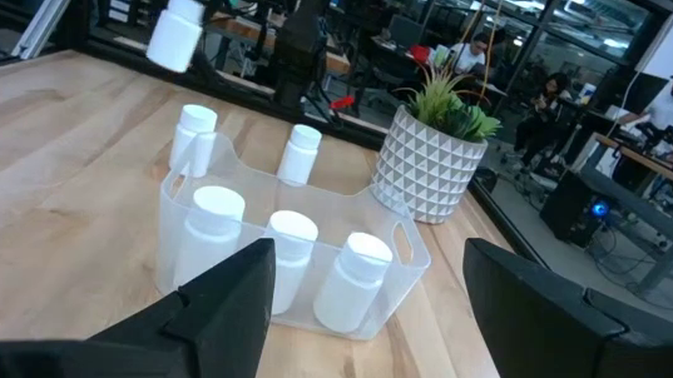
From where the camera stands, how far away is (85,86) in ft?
1.84

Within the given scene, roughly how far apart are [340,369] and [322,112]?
1.797ft

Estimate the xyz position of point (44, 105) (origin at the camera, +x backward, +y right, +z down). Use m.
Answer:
(-0.472, -0.338, -0.097)

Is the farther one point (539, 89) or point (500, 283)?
point (539, 89)

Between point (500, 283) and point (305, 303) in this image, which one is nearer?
point (500, 283)

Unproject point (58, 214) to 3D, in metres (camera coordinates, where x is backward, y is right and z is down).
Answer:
(-0.325, -0.222, 0.021)

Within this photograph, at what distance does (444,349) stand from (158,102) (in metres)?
0.51

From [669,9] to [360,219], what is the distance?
5308 millimetres

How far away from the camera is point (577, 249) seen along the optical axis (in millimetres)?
3117

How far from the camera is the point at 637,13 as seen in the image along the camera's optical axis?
13.793 feet

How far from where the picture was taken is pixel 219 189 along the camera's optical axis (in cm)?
29.5

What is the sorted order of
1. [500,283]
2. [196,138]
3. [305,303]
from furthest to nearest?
[196,138]
[305,303]
[500,283]

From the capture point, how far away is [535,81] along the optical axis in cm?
417.0

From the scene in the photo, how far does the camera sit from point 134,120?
0.52m

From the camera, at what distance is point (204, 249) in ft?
0.89

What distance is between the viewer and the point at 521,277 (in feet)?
0.28

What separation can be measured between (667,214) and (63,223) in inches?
144.18
